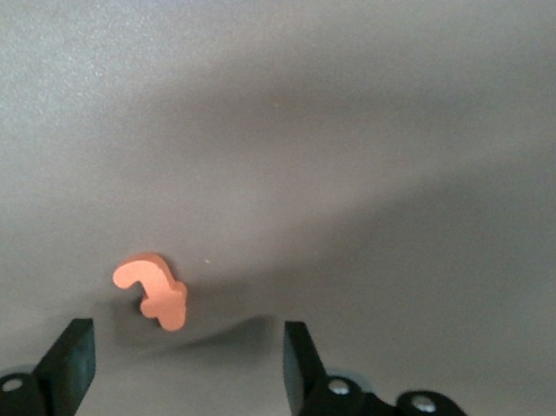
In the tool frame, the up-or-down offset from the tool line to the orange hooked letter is 21 millimetres up.
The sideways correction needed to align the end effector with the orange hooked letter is 13 millimetres left.
